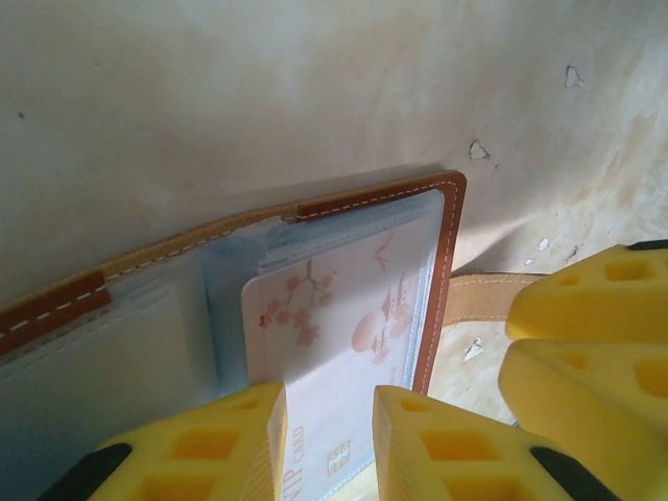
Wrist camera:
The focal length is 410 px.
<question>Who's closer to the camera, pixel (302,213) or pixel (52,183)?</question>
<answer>Pixel (52,183)</answer>
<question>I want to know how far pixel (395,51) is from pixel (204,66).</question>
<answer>1.8 in</answer>
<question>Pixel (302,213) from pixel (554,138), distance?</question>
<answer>4.5 in</answer>
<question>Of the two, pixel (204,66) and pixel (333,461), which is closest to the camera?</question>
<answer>Pixel (204,66)</answer>
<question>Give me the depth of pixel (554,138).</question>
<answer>6.0 in</answer>
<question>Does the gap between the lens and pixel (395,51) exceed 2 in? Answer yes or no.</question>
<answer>Yes</answer>
